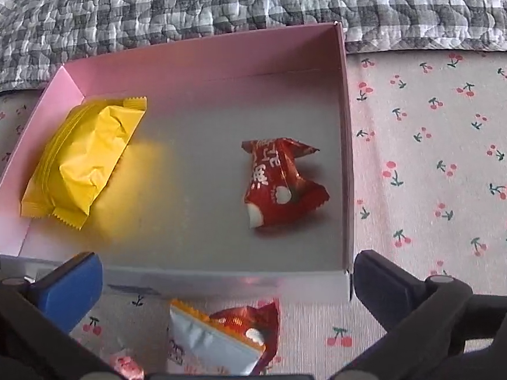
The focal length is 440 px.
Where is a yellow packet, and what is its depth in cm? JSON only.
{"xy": [77, 163], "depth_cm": 29.7}
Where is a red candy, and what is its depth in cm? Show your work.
Position in the image: (278, 197)
Edges: (278, 138), (289, 222)
Size in the image = sqrt((289 - 278)^2 + (222 - 138)^2) = 85 px
True size: about 5.1 cm
Distance from the camera = focal length * true size / size in the image = 440 * 5.1 / 85 = 26.4 cm
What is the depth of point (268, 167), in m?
0.26
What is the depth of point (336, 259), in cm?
24.7
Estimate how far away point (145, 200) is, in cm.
31.3
